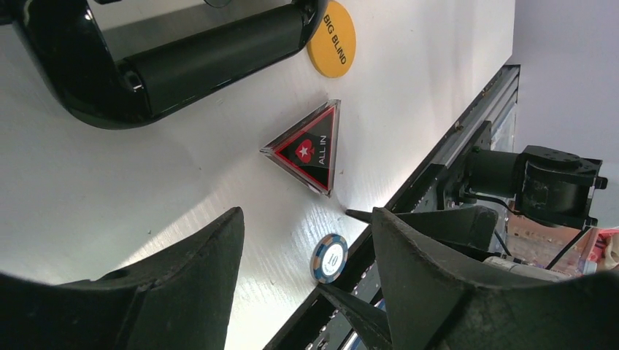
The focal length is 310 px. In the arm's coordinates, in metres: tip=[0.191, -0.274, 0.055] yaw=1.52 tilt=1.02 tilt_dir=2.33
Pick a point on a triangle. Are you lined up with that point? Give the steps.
Triangle: at (301, 151)
Spot straight below the gripper: (246, 195)
Offset right in the picture ≈ 0.038 m
Offset up in the picture ≈ 0.022 m
Picture right, in the arm's axes = (cos(yaw), sin(yaw)) = (cos(1.52), sin(1.52)) = (0.051, 0.999)
Picture up, in the arm's axes = (-sin(yaw), cos(yaw)) = (-0.999, 0.051)
Move = offset right × picture right + offset up × picture up = 0.038 × (0.051, 0.999) + 0.022 × (-0.999, 0.051) = (-0.020, 0.039) m
Target = tip + move = (0.191, -0.274) + (-0.020, 0.039) = (0.171, -0.235) m
Distance to move = √((-0.020)² + 0.039²) = 0.044 m
Lined up (within 0.02 m)? 0.044 ≥ 0.02, so no
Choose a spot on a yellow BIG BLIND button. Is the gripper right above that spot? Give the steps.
Yellow BIG BLIND button: at (331, 45)
Spot straight below the gripper: (246, 195)
Offset right in the picture ≈ 0.069 m
Offset up in the picture ≈ 0.089 m
Picture right, in the arm's axes = (cos(yaw), sin(yaw)) = (cos(1.52), sin(1.52)) = (0.051, 0.999)
Picture up, in the arm's axes = (-sin(yaw), cos(yaw)) = (-0.999, 0.051)
Move = offset right × picture right + offset up × picture up = 0.069 × (0.051, 0.999) + 0.089 × (-0.999, 0.051) = (-0.085, 0.073) m
Target = tip + move = (0.191, -0.274) + (-0.085, 0.073) = (0.106, -0.201) m
Distance to move = √((-0.085)² + 0.073²) = 0.112 m
Lined up (within 0.02 m)? 0.112 ≥ 0.02, so no
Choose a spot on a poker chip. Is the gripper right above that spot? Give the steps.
Poker chip: at (329, 257)
Spot straight below the gripper: (246, 195)
Offset right in the picture ≈ 0.076 m
Offset up in the picture ≈ -0.067 m
Picture right, in the arm's axes = (cos(yaw), sin(yaw)) = (cos(1.52), sin(1.52)) = (0.051, 0.999)
Picture up, in the arm's axes = (-sin(yaw), cos(yaw)) = (-0.999, 0.051)
Move = offset right × picture right + offset up × picture up = 0.076 × (0.051, 0.999) + (-0.067) × (-0.999, 0.051) = (0.071, 0.073) m
Target = tip + move = (0.191, -0.274) + (0.071, 0.073) = (0.262, -0.201) m
Distance to move = √(0.071² + 0.073²) = 0.102 m
Lined up (within 0.02 m)? 0.102 ≥ 0.02, so no
